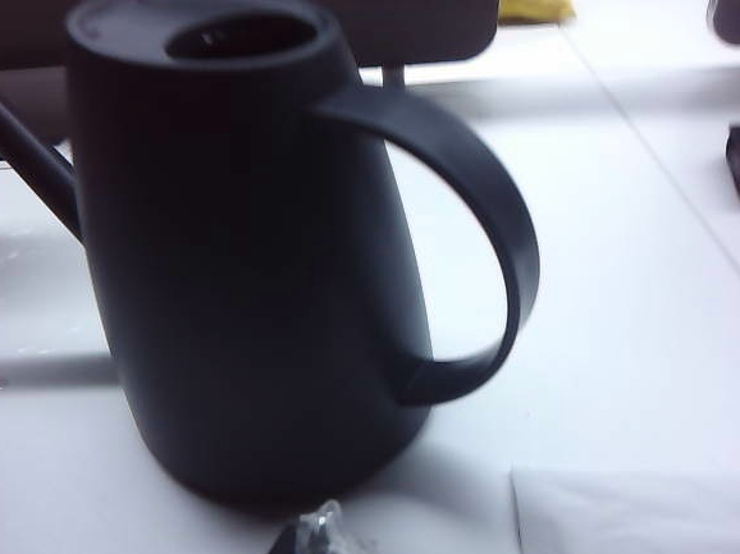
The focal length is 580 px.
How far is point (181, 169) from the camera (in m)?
0.166
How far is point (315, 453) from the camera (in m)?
0.222
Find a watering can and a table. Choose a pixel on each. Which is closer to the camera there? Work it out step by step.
Watering can: at (243, 245), depth ≈ 17.7 cm
Table: at (634, 371), depth ≈ 27.5 cm
Compare the depths: 17.7 < 27.5
Closer to the camera: watering can
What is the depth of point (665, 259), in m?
0.342
